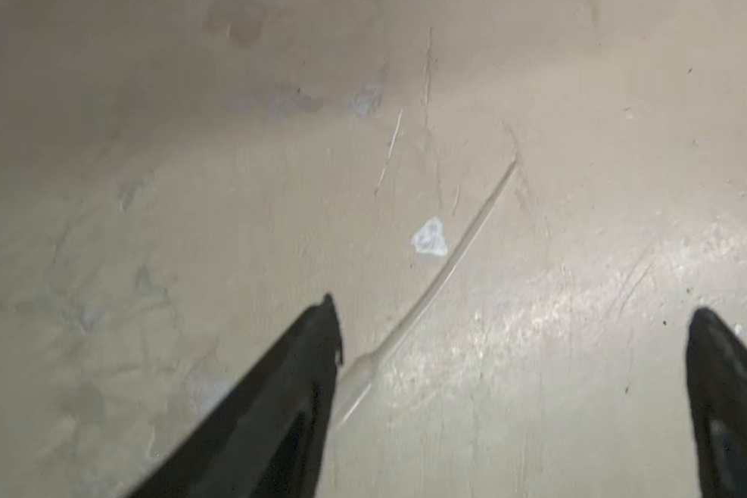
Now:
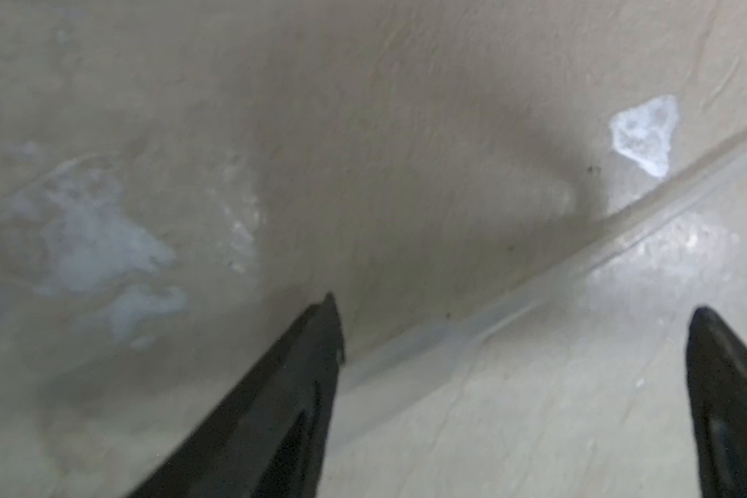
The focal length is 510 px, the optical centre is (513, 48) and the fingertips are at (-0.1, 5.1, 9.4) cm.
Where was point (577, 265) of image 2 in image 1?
[423, 309]
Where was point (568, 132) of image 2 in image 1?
[393, 255]
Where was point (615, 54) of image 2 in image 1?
[400, 211]
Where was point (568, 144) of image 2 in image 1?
[396, 260]
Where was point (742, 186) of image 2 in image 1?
[488, 239]
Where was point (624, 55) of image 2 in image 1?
[404, 210]
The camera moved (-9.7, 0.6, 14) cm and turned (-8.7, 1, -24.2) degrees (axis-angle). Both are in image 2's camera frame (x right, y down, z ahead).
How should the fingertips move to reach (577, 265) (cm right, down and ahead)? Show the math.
Match in image 1: (423, 309)
Lens distortion: small
With the camera's turn undone = (423, 309) rotated by (8.7, -1, 24.2) degrees = (341, 164)
Disparity in x = 341 - 577 = -236 px
Pixels from centre = 341 - 513 = -172 px
Depth = (focal length × move right - pixels from centre × move ahead) / disparity = (510 × (-9.7) - (-172) × 14) / (-236) = (-4947 - (-2408)) / (-236) = -2539 / (-236) = 10.8 cm
Right of the camera ≈ 1.4 cm
Down from the camera ≈ 4.3 cm
Offset = (right, down, depth) - fingertips = (1.4, 4.3, 10.8) - (-0.1, 5.1, 9.4) = (1.5, -0.8, 1.4) cm
Would the fingertips close on that exact spot? no
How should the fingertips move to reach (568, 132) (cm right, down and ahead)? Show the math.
Match in image 1: (393, 255)
Lens distortion: small
With the camera's turn undone = (393, 255) rotated by (8.7, -1, 24.2) degrees = (333, 107)
Disparity in x = 333 - 568 = -235 px
Pixels from centre = 333 - 513 = -180 px
Depth = (focal length × move right - pixels from centre × move ahead) / disparity = (510 × (-9.7) - (-180) × 14) / (-235) = (-4947 - (-2520)) / (-235) = -2427 / (-235) = 10.3 cm
Right of the camera = (x - centre x) × depth / focal length = (568 - 513) × 10.3 / 510 = 1.1 cm
Down from the camera = (y - centre y) × depth / focal length = (132 - 48) × 10.3 / 510 = 1.7 cm
Offset = (right, down, depth) - fingertips = (1.1, 1.7, 10.3) - (-0.1, 5.1, 9.4) = (1.2, -3.4, 0.9) cm
Would the fingertips close on that exact spot? no
